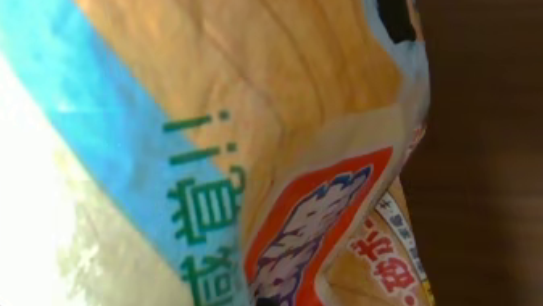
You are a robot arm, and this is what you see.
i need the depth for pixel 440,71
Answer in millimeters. Around 156 mm.
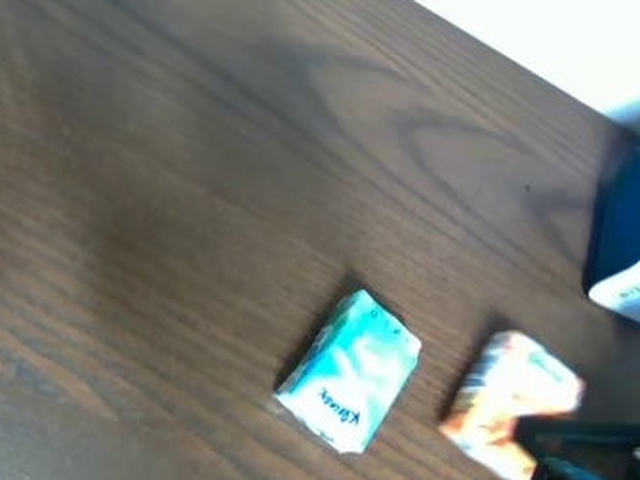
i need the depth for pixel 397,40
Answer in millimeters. Around 457 mm.
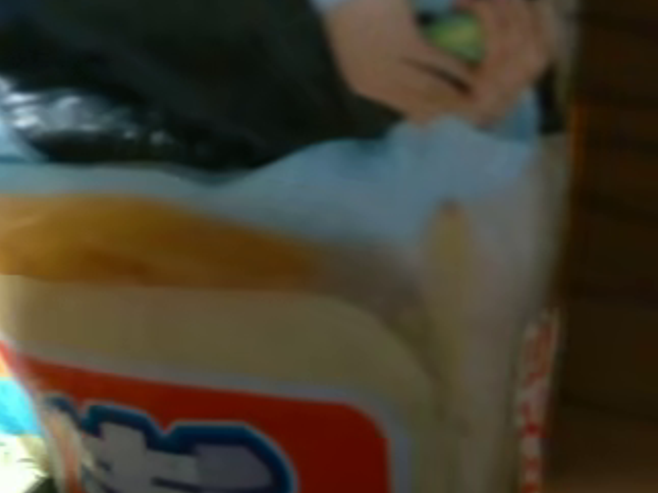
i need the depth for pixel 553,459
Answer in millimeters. Around 103 mm.
